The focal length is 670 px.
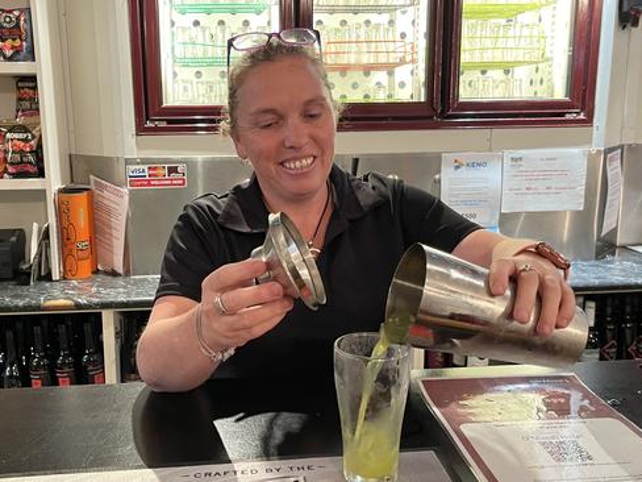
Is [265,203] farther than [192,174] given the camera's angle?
No

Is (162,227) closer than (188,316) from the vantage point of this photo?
No

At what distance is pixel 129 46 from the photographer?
7.29ft

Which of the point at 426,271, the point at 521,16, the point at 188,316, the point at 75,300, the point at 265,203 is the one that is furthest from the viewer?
the point at 521,16

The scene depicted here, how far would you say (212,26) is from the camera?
92.0 inches

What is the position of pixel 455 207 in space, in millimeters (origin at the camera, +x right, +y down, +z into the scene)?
(507, -127, 2566)

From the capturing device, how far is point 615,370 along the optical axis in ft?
3.87

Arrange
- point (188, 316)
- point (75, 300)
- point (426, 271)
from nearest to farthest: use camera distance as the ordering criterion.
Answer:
point (426, 271) < point (188, 316) < point (75, 300)

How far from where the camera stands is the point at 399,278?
2.89 ft

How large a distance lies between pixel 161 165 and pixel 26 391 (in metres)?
1.36

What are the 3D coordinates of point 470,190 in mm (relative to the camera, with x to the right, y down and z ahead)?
(557, -190, 2552)

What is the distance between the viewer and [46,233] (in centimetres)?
235

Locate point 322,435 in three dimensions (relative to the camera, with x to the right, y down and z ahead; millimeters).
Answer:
(2, 269, 931)

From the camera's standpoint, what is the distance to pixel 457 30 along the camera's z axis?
7.70ft

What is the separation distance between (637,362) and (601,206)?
155 centimetres

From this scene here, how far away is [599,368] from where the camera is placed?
1194 mm

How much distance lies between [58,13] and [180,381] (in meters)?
1.82

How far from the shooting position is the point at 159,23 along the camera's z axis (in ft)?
7.30

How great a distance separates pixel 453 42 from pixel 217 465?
1.88 metres

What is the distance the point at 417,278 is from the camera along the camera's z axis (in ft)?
2.68

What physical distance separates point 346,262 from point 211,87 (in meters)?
1.20

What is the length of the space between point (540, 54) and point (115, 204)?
1640 mm

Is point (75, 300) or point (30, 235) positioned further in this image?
point (30, 235)
